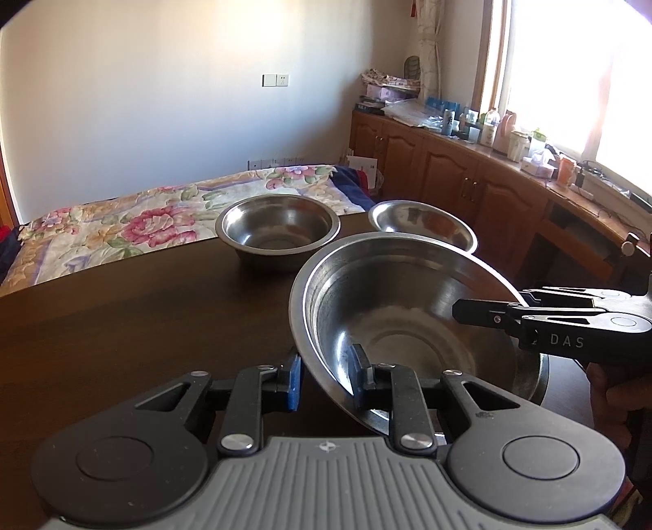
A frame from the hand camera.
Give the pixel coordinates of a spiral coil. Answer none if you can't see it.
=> none
Can you see a floral cover? Reply YES or NO.
=> YES.
Which is closer to where the photo was taken from, pixel 380,261 or pixel 255,288?
=> Pixel 380,261.
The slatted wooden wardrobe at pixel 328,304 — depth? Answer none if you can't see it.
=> none
How much distance separates the camera from the medium steel bowl at pixel 277,232? Answer none if you can't see it.
=> 35.2 centimetres.
Which is farther away in this picture, pixel 135,76 or the shallow steel bowl at pixel 424,224? Answer none if you can't see it.
=> Pixel 135,76.
Locate a large steel bowl and estimate the distance from the camera (cm). Answer none if you can't see it.
=> 407,310, 23.0 centimetres
Of pixel 466,232 and pixel 454,44, which one is farther from the camera?
=> Pixel 454,44.
